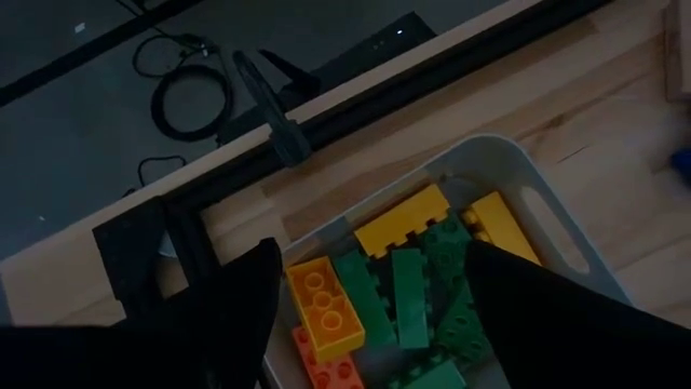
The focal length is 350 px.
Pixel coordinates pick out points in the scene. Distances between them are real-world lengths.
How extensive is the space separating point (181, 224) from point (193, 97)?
3.726 feet

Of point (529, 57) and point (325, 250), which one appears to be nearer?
point (325, 250)

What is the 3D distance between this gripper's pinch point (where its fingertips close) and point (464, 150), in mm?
123

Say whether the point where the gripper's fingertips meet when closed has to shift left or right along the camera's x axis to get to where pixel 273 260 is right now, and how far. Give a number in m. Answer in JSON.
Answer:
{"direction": "left", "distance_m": 0.030}

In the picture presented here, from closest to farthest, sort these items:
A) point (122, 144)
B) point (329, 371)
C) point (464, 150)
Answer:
point (464, 150)
point (329, 371)
point (122, 144)

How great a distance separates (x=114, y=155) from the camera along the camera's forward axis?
4.121ft

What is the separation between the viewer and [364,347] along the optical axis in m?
0.242

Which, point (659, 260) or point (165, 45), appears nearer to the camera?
point (659, 260)

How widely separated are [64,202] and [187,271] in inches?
53.12

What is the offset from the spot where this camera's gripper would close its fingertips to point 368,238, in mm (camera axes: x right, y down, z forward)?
(4, 8, 124)

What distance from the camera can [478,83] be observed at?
27.7 centimetres

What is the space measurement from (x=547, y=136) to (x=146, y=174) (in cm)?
129.5

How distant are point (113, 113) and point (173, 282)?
129.3 centimetres

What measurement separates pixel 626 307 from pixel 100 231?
0.317 meters

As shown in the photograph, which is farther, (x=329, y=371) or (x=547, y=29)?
(x=547, y=29)

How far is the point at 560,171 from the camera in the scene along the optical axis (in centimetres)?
26.1

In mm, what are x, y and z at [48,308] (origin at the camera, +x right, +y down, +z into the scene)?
(-253, 93, 291)

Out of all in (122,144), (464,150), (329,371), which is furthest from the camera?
(122,144)

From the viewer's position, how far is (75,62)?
4.372 feet

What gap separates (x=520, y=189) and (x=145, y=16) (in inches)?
62.00

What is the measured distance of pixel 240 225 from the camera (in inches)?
11.12

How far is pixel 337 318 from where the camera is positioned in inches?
8.68

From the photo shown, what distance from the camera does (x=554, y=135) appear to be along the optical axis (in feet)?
0.868

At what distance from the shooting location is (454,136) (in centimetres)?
27.3

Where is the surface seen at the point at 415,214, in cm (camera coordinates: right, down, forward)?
(4.5, 1.1, 23.2)

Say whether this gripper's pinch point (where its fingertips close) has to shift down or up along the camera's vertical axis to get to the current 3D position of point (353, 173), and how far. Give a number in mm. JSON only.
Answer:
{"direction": "up", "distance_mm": 38}

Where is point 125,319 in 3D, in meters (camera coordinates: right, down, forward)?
(-0.180, 0.099, 0.281)
